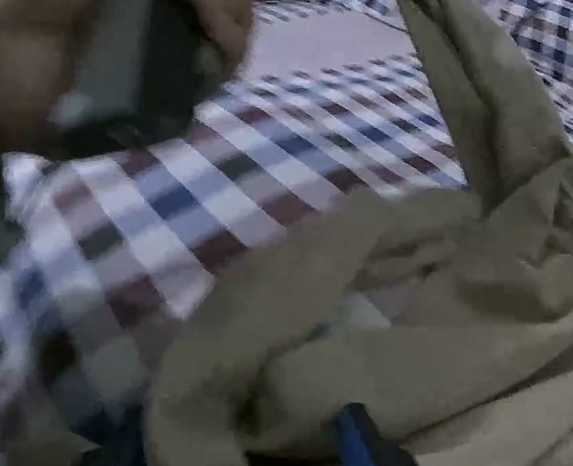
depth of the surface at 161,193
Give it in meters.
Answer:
Close to 0.334 m.
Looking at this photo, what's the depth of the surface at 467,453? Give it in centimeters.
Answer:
It's 11.9 cm away.
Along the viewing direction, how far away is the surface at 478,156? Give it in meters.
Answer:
Close to 0.252 m.
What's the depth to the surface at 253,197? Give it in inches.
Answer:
12.8 in.
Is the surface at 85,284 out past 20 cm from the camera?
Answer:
Yes
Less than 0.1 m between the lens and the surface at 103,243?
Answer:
No
